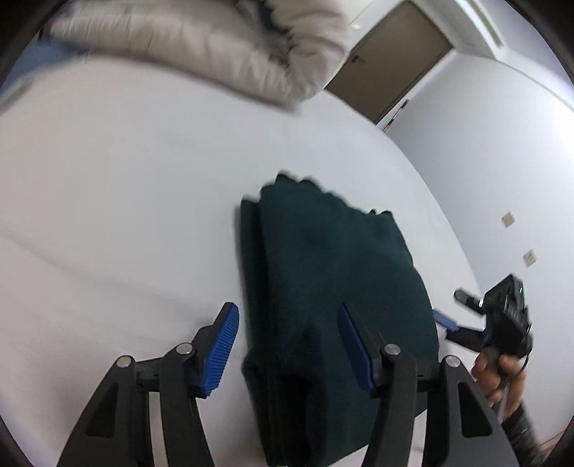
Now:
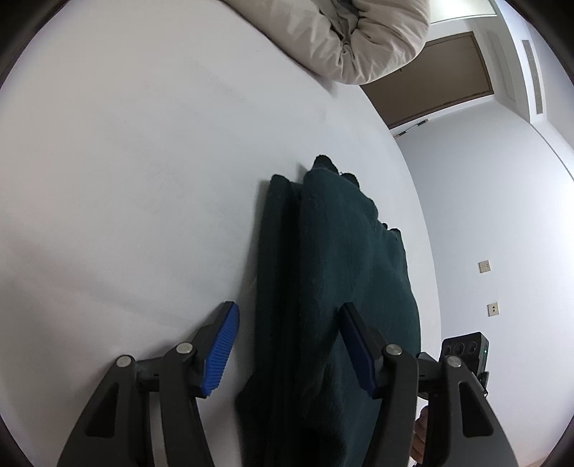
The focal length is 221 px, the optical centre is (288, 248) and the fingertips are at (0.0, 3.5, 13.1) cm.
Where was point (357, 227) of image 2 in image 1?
[321, 221]
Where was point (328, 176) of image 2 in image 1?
[279, 188]
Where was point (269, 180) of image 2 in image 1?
[240, 205]
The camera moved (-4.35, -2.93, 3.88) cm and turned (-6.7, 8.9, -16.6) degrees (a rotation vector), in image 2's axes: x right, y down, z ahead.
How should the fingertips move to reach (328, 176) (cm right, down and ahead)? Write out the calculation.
Match in image 1: (279, 188)
Lens distortion: small
Without the rotation = (279, 188) rotated by (6.7, -8.9, 16.6) degrees = (266, 153)
Parallax in x = 266 - 328 = -62 px
Pixels from centre = 266 - 288 = -22 px
Depth = (focal length * move right - pixels from centre * move ahead) / parallax = (221 * (-4.35) - (-22) * 3.88) / (-62) = (-961.35 - (-85.36)) / (-62) = -875.99 / (-62) = 14.1 cm
Right of the camera ~ 2.7 cm
Down from the camera ~ -4.8 cm
From the fingertips = (right, down, depth) - fingertips = (2.7, -4.8, 14.1) - (0.0, 3.5, 13.1) = (2.7, -8.3, 1.0) cm
If I closed now, would that point be between the fingertips? no
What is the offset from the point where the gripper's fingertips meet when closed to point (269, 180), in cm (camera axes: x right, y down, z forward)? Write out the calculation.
Match in image 1: (240, 205)
Lens distortion: small
Without the rotation = (240, 205) rotated by (6.7, -8.9, 16.6) degrees = (220, 157)
Parallax in x = 220 - 269 = -49 px
Pixels from centre = 220 - 288 = -68 px
Depth = (focal length * move right - pixels from centre * move ahead) / parallax = (221 * (-4.35) - (-68) * 3.88) / (-49) = (-961.35 - (-263.84)) / (-49) = -697.51 / (-49) = 14.2 cm
Right of the camera ~ -1.3 cm
Down from the camera ~ -4.5 cm
From the fingertips = (right, down, depth) - fingertips = (-1.3, -4.5, 14.2) - (0.0, 3.5, 13.1) = (-1.3, -8.0, 1.1) cm
If I closed now, would that point be between the fingertips? no
